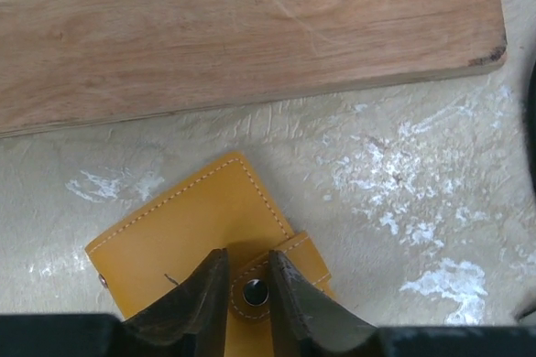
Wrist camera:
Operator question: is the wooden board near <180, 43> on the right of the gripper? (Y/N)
N.

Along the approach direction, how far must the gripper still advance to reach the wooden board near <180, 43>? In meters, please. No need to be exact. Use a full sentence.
The remaining forward travel before the fingers are even with the wooden board near <180, 43> is 0.08 meters.

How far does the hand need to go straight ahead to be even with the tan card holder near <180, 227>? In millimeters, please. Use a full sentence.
To be level with the tan card holder near <180, 227>, the gripper must still advance 13 millimeters.

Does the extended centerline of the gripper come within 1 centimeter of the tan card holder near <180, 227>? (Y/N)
N.

